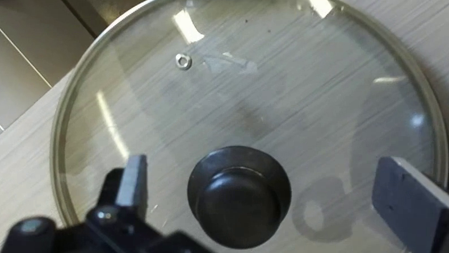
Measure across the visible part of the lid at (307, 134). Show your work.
True span ≈ 24.1 cm
Edges: (72, 76), (447, 169)
Apparent span = √((447 - 72)² + (169 - 76)²) = 386 px
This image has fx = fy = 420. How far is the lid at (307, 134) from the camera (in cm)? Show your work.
Depth = focal length · true span / apparent span = 420 · 24.1 / 386 = 26.2 cm
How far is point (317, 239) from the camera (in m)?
0.281
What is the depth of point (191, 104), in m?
0.269
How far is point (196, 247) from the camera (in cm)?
9.6
